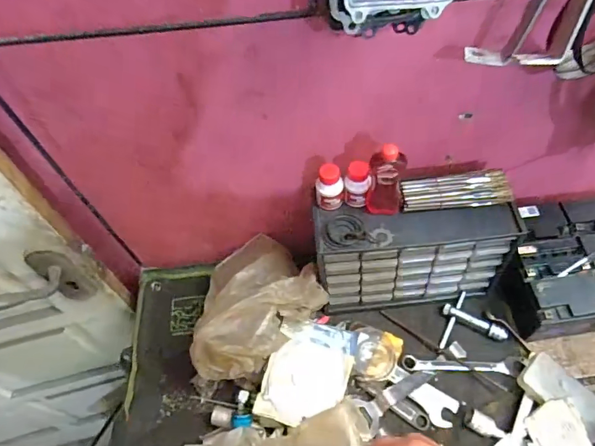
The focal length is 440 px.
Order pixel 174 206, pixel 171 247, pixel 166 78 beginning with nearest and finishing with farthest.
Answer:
pixel 166 78 → pixel 174 206 → pixel 171 247

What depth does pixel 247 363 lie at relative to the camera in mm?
610

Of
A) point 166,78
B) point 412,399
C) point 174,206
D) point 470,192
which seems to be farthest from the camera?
point 174,206

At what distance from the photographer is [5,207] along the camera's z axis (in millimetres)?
568

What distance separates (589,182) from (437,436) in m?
0.64

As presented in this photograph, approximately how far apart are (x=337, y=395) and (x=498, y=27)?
21.44 inches

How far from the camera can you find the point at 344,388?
2.176ft

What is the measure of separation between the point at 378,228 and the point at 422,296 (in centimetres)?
19.5

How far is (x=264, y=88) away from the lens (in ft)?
1.83

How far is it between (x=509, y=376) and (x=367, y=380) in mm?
222

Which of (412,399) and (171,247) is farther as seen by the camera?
(171,247)

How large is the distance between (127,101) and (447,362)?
0.61 metres

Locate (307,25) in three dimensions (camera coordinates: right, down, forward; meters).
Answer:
(0.013, -0.226, 0.497)

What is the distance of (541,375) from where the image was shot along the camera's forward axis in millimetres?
638

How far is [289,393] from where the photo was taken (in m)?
0.65

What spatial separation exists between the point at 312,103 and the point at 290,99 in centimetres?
3.0

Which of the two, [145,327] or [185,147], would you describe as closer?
[185,147]

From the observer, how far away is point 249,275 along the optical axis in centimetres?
70.2

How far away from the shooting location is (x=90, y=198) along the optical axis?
69.9 cm

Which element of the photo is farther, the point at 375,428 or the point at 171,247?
the point at 171,247

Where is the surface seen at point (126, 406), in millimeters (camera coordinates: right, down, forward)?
(-262, 282, 690)

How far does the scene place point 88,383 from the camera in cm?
110.3

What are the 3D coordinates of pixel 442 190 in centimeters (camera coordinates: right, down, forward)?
(21.0, -4.7, 61.8)
